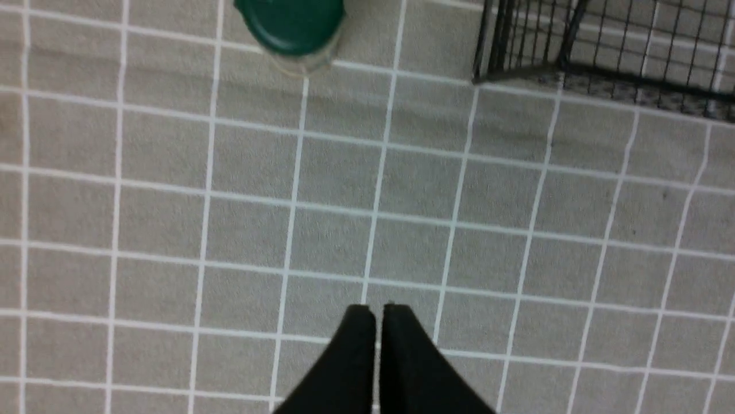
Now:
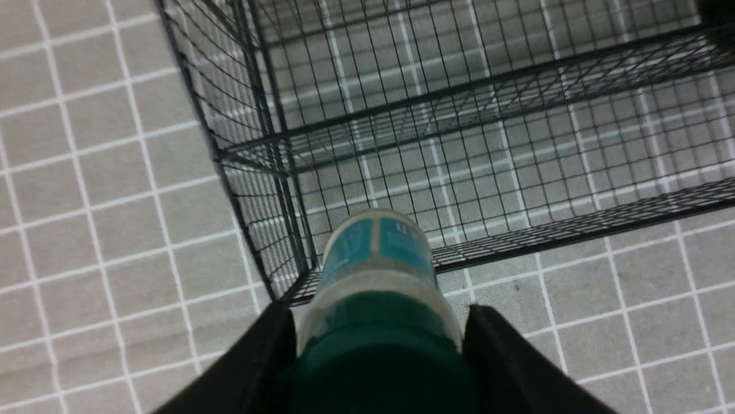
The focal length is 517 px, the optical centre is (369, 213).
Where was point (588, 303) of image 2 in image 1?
[718, 239]
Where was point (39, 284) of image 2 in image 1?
out of view
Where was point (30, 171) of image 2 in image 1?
out of view
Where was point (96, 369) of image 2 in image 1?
[174, 92]
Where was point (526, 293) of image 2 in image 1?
[669, 205]
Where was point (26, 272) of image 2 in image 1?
out of view
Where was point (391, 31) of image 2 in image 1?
out of view
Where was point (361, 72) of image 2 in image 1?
out of view
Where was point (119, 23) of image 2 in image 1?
out of view
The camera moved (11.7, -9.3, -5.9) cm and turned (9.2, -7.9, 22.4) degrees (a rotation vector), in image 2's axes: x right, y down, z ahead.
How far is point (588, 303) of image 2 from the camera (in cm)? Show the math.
Match in image 1: (718, 239)
Lens distortion: small
Without the rotation = (718, 239) rotated by (-9.2, 7.9, -22.4) degrees = (829, 162)
Parallax in x = 829 - 588 = 241 px
Pixels from centre = 829 - 369 = 460 px
Depth = (focal length * move right - pixels from centre * move ahead) / parallax = (517 * 11.7 - 460 * (-5.9)) / 241 = (6048.9 - (-2714)) / 241 = 8762.9 / 241 = 36.4 cm
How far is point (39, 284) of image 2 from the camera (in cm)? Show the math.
Match in image 1: out of view, so can't triangulate
Depth ≈ 37.4 cm
